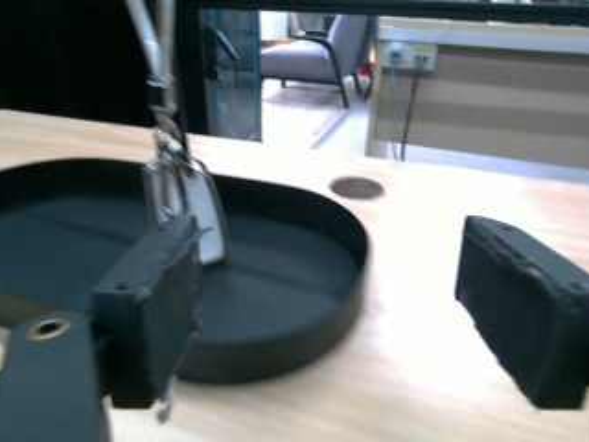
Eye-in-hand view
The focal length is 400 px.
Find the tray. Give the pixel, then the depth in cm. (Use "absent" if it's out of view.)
column 295, row 339, 17 cm
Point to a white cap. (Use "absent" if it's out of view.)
absent
